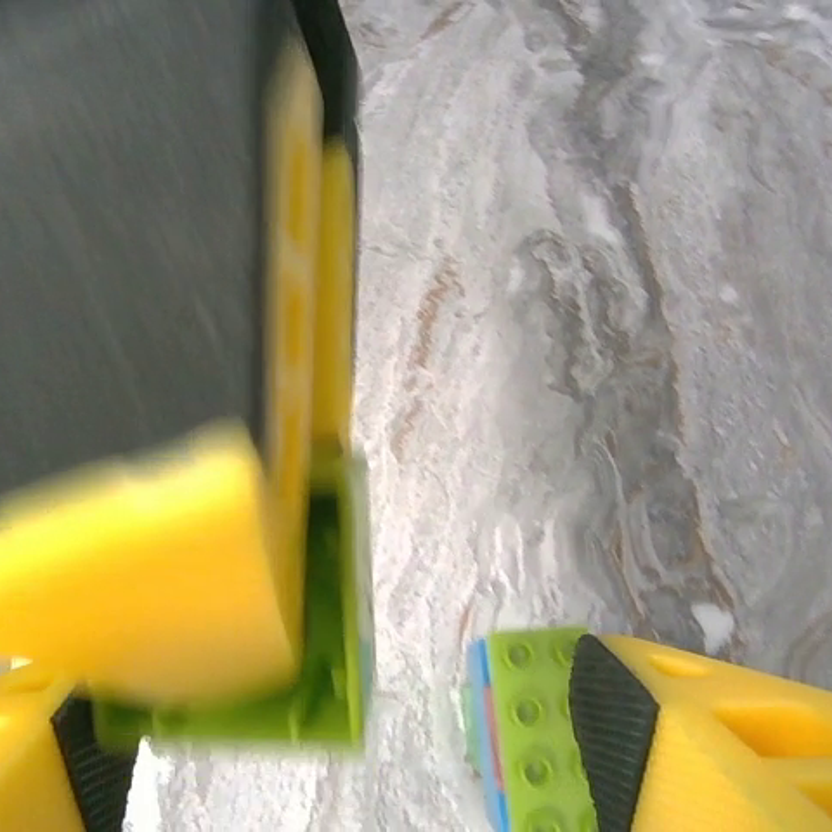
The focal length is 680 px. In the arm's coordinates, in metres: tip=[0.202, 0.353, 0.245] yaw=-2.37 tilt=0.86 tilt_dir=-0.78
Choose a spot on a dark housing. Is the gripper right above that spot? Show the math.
Dark housing: pixel (16, 226)
Spot straight below the gripper: (355, 672)
Error right in the image ≈ -0.020 m
Error up in the image ≈ 0.024 m
Image right, in the arm's axes = (cos(yaw), sin(yaw)) = (cos(-2.37), sin(-2.37)) = (-0.717, -0.697)
Image up, in the arm's axes = (-sin(yaw), cos(yaw)) = (0.697, -0.717)
Move = error right × image right + error up × image up = -0.020 × (-0.717, -0.697) + 0.024 × (0.697, -0.717) = (0.031, -0.003) m
Goal = tip + move = (0.202, 0.353) + (0.031, -0.003) = (0.233, 0.350) m
Distance to move = √(0.031² + (-0.003)²) = 0.031 m
Lined up (within 0.02 m)? 0.031 ≥ 0.02, so no
